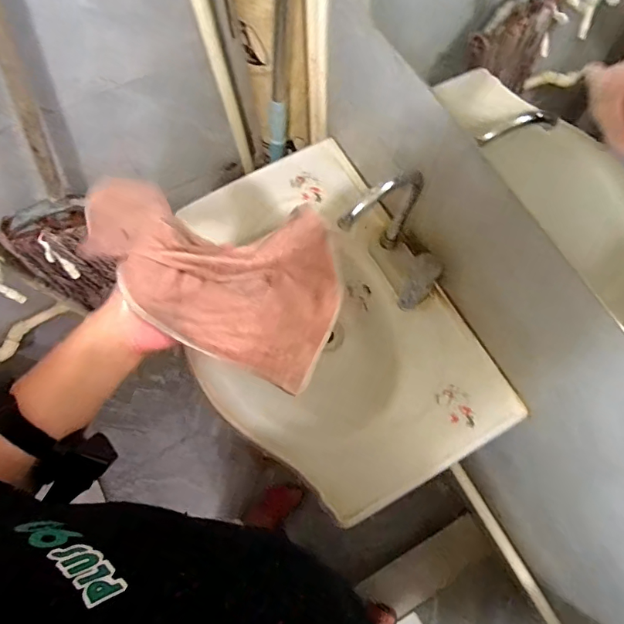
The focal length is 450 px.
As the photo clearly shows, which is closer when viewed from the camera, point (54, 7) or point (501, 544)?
point (54, 7)

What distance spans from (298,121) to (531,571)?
109.0cm

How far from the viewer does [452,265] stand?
2.236 feet

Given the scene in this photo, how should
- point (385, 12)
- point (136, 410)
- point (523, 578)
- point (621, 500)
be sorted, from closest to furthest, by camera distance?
point (621, 500) → point (385, 12) → point (523, 578) → point (136, 410)

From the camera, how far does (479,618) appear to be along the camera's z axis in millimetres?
1217

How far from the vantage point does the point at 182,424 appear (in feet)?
4.814

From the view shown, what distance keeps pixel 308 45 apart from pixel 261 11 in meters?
0.100

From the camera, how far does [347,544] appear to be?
1.300 m

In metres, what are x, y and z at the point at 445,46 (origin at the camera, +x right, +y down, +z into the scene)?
(0.336, -0.669, 1.134)

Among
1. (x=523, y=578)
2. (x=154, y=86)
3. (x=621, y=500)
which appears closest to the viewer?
(x=621, y=500)

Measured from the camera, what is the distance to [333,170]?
0.837 metres

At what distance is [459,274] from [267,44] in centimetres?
47.0

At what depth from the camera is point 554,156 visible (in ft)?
2.342

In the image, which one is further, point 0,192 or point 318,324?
point 0,192

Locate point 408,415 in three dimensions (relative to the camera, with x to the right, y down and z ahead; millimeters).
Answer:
(150, 161, 700)

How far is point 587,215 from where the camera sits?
755 mm

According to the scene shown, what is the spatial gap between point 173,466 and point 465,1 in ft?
4.926

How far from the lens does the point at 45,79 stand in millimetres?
695

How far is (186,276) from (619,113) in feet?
1.882

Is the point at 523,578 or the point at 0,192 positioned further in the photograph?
the point at 523,578

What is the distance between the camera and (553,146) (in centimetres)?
70.5

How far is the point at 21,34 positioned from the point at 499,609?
1.607 m

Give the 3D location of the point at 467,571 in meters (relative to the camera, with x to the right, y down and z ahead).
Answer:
(0.430, 0.715, 1.242)
